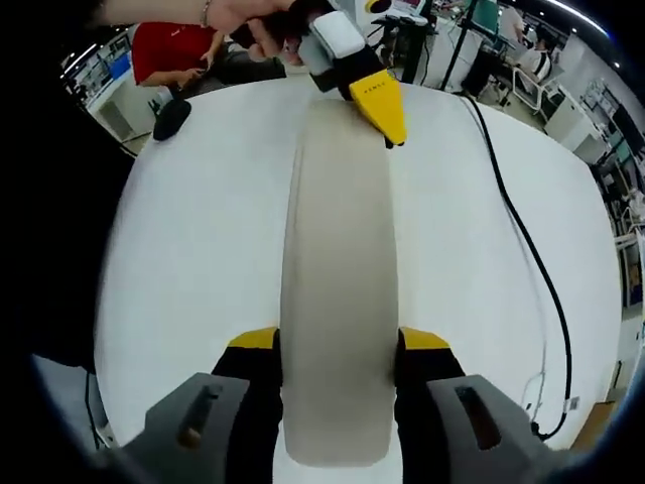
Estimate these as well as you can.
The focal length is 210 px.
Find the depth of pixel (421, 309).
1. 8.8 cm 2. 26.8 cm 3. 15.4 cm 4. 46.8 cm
3
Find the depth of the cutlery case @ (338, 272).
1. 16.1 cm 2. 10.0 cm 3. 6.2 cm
2
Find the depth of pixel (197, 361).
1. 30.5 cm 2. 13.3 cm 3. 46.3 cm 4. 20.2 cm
2
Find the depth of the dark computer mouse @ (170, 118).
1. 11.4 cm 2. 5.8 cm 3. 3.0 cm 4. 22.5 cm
4
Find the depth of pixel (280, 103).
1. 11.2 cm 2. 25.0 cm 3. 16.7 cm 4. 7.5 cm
2
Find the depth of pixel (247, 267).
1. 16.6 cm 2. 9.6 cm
1
